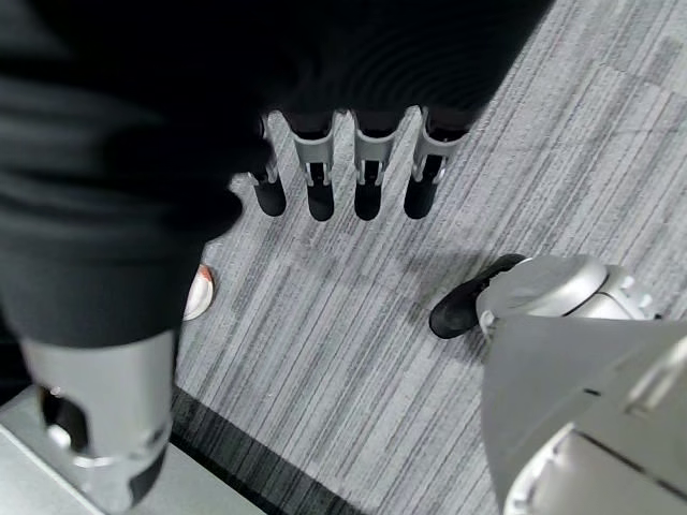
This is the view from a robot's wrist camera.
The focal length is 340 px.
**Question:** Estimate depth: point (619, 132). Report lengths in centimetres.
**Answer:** 49.7 centimetres

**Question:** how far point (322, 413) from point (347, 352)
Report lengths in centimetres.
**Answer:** 12.3 centimetres

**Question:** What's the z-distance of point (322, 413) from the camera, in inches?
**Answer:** 24.2 inches

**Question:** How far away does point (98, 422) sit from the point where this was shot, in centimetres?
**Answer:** 6.6 centimetres

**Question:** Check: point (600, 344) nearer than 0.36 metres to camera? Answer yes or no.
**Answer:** yes

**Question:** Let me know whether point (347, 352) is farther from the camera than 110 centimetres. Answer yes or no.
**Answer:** no

